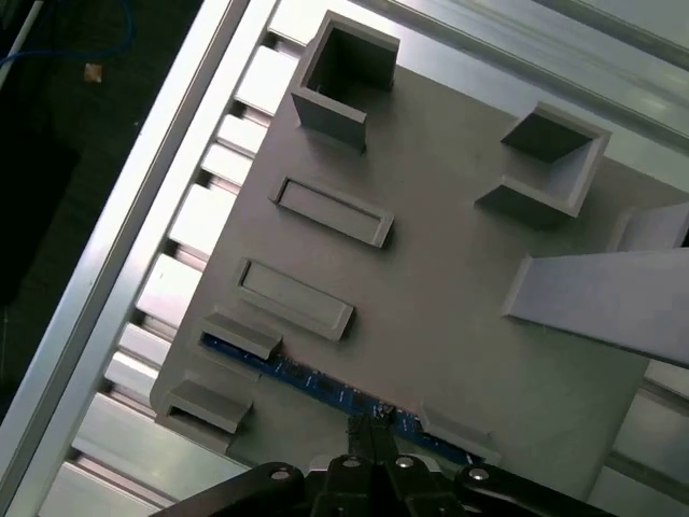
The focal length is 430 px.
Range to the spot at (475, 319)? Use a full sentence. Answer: The spot at (475, 319) is at a depth of 208 millimeters.
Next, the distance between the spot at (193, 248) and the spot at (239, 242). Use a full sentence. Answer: In the real scene, the spot at (193, 248) and the spot at (239, 242) are separated by 27 millimeters, point to point.
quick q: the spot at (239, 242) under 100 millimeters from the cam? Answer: No.
